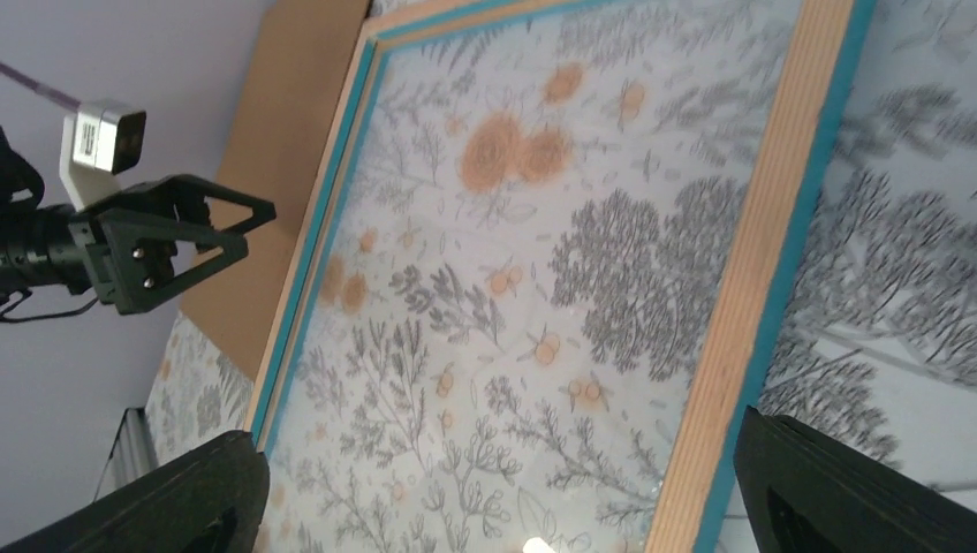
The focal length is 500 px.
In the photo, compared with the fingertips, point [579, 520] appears lower.
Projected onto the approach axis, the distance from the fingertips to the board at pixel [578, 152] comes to 169 mm.
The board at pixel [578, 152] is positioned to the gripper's right.
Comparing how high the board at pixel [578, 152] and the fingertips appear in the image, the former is higher.
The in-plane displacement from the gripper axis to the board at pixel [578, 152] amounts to 36 mm right and 26 mm up.
